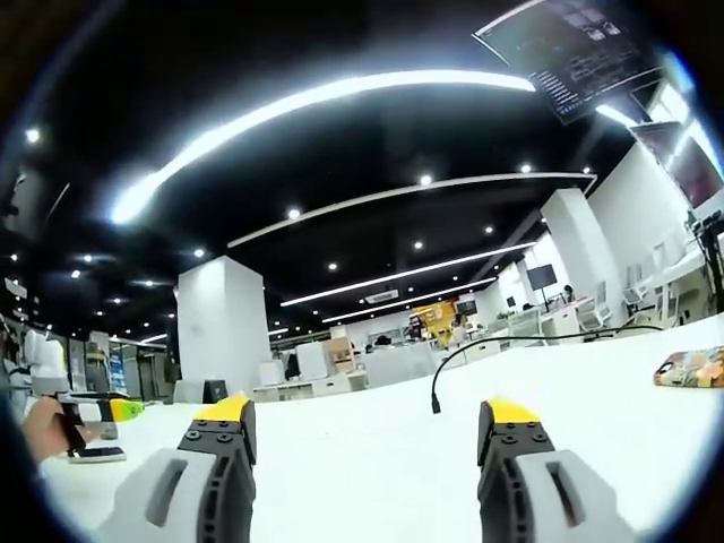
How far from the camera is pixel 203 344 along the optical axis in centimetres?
245.9

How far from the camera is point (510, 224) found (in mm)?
4156

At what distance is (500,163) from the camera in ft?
8.400

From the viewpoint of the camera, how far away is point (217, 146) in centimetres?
166.9

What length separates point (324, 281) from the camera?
5.154 m

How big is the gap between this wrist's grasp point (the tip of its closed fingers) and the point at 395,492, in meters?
0.174

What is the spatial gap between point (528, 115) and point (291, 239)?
372.1 centimetres

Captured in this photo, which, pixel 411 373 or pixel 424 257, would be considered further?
pixel 424 257

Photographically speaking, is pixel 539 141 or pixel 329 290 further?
pixel 329 290

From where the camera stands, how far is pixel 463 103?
1693mm

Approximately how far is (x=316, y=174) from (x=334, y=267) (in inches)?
93.12

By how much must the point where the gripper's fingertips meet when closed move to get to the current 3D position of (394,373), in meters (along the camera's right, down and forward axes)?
(0.169, 0.494, 1.326)

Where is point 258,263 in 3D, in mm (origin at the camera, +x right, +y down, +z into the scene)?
(-1871, -433, 3860)

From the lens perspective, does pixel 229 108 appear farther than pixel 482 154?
No

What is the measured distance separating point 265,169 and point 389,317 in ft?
13.234

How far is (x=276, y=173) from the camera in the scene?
2.265 meters

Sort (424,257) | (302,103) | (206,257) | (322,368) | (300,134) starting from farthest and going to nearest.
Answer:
(424,257), (206,257), (322,368), (300,134), (302,103)

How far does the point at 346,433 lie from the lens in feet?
1.416

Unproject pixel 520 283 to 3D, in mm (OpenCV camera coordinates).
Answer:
(3888, -114, 5109)

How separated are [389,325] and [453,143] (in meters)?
3.956

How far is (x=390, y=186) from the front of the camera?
113.44 inches

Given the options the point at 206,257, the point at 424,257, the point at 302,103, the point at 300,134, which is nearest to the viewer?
the point at 302,103

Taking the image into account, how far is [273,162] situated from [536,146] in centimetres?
332.1

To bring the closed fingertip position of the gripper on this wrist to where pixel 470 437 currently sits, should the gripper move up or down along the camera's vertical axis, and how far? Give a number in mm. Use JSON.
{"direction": "down", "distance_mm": 160}

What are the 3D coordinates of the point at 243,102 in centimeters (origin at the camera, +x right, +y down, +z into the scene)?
(-102.3, -155.5, 134.7)

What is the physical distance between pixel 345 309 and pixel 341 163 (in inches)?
137.89

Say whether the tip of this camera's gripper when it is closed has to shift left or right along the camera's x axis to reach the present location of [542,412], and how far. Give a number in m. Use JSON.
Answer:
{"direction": "right", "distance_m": 0.246}
